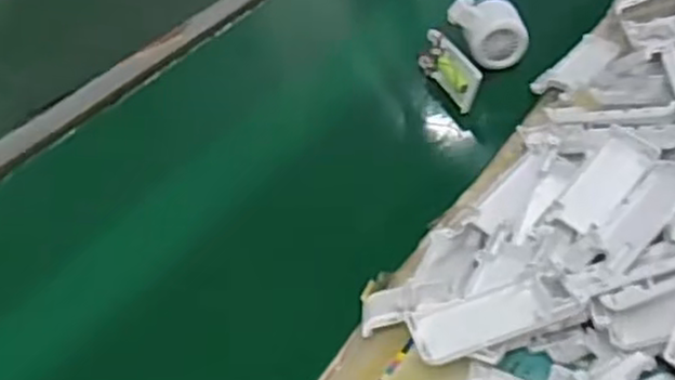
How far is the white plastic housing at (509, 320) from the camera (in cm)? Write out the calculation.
Endpoints: (415, 347), (573, 297)
Actual span ≈ 9.9 cm
Span in pixels = sqrt((573 - 415)^2 + (347 - 297)^2) = 166 px
Focal length ≈ 780 px
Depth = focal length * actual span / span in pixels = 780 * 9.9 / 166 = 46.5 cm
